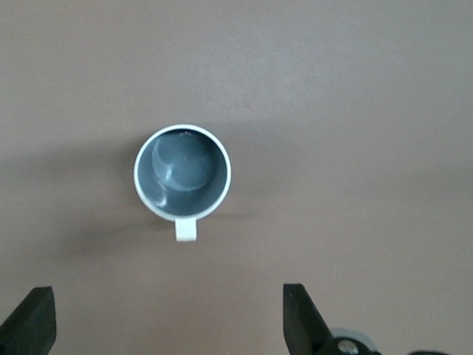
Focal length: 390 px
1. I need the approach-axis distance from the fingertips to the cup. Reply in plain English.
Approx. 10.1 inches.
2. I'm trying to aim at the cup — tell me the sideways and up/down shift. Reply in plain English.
That's 0.0 inches to the right and 0.6 inches up.
